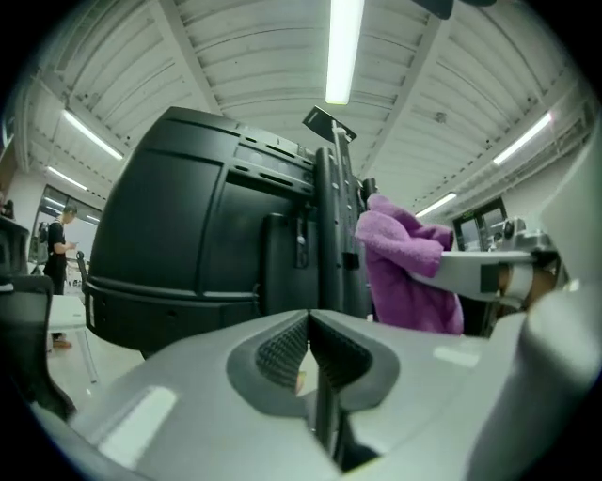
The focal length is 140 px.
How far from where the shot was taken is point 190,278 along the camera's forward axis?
233 millimetres

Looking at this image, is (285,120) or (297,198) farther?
(285,120)

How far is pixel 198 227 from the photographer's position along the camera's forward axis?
26.3cm

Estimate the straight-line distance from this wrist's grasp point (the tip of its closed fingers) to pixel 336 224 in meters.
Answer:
0.210

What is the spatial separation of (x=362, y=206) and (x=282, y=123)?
67.60 inches

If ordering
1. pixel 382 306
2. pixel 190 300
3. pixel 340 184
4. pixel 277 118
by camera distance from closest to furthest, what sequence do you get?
pixel 382 306, pixel 190 300, pixel 340 184, pixel 277 118

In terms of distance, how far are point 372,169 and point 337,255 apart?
2.216 m

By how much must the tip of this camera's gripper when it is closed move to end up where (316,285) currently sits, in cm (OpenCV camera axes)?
(2.7, 6.1, 24.4)

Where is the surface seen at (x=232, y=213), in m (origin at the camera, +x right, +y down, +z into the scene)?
(-0.163, -0.063, 0.309)

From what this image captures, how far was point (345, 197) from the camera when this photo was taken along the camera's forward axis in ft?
1.339

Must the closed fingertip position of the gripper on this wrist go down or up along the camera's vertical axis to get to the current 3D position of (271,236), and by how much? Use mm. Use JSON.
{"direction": "up", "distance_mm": 64}

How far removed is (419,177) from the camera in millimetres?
2145

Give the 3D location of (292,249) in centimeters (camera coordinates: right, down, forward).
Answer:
(-2.6, 2.1, 34.2)

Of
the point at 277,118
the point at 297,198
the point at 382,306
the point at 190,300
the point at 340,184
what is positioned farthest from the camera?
the point at 277,118

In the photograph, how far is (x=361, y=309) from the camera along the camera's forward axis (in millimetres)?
408

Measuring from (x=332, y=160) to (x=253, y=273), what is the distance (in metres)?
0.339

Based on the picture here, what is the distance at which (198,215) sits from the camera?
0.266 m

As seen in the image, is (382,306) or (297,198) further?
(297,198)

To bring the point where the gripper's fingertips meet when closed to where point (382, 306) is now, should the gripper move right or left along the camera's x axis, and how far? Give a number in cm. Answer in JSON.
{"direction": "right", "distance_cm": 6.0}

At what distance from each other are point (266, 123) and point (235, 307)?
200.5 cm

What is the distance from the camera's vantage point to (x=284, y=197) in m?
0.321

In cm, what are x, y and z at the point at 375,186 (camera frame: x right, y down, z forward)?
(25.5, -19.0, 44.7)

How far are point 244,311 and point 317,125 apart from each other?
2.505ft

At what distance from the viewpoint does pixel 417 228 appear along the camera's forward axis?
0.103 meters

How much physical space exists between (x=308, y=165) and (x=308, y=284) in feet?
1.017

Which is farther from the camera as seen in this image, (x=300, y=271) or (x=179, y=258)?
(x=300, y=271)

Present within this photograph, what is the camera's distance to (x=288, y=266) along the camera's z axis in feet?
1.074
